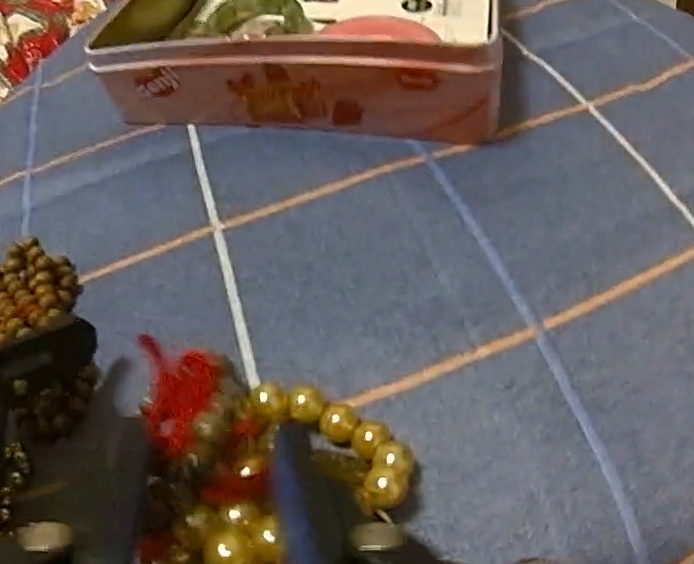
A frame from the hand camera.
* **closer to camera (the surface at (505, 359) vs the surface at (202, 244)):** The surface at (505, 359)
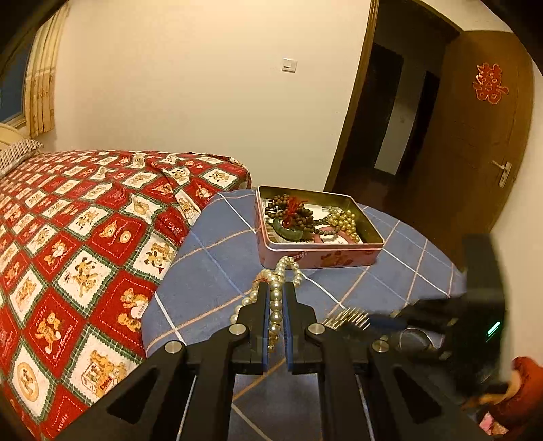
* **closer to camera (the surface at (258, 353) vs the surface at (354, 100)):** The surface at (258, 353)
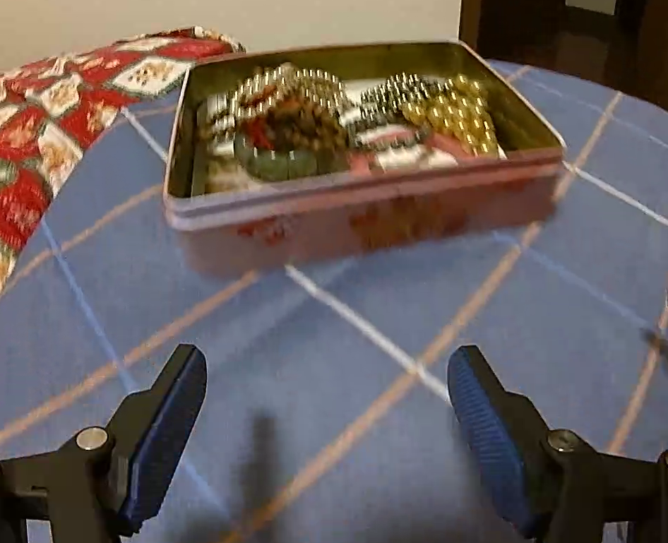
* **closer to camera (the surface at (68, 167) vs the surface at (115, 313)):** The surface at (115, 313)
